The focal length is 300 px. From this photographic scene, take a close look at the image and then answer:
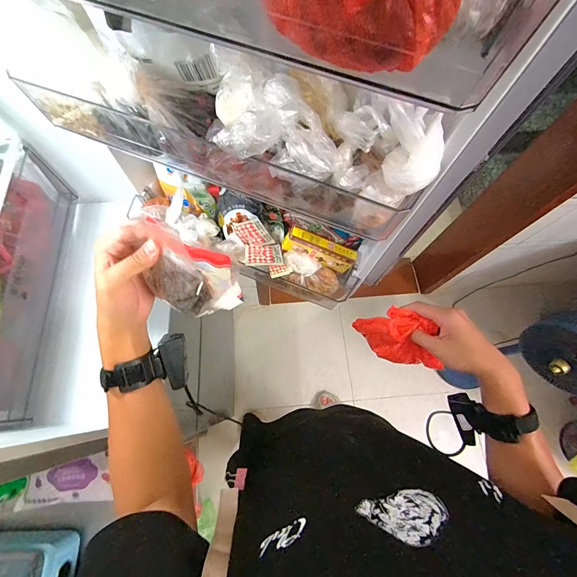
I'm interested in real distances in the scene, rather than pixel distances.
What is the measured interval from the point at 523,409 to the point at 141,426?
19.60 inches

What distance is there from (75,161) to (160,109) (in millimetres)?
457

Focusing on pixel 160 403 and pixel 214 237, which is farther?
pixel 214 237

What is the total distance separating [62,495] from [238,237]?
77.5 centimetres

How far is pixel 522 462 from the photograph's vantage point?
16.27 inches

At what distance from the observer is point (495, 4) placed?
0.15m

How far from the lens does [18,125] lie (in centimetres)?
48.9

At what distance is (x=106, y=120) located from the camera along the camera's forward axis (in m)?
0.30

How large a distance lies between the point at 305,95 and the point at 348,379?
1681 millimetres

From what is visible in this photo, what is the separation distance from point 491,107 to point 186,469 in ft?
1.61

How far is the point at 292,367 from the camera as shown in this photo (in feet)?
5.76

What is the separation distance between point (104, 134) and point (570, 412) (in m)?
2.72

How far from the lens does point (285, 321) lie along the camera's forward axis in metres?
1.82

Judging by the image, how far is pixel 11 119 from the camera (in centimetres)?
47.6

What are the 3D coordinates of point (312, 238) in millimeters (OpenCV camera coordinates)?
(38, -82, 503)

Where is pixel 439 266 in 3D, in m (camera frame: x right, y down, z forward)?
(1.061, -0.151, 2.157)

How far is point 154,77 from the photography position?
0.27 meters

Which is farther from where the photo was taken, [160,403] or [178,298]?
[160,403]

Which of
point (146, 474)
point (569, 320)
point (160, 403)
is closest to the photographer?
point (146, 474)

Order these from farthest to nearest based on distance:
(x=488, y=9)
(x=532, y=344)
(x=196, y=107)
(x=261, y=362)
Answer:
(x=261, y=362)
(x=532, y=344)
(x=196, y=107)
(x=488, y=9)

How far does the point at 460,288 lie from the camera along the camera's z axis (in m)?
2.05

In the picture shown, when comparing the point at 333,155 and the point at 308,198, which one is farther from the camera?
the point at 308,198

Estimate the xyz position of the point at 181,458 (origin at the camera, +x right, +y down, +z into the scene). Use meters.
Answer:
(-0.143, 0.225, 0.392)
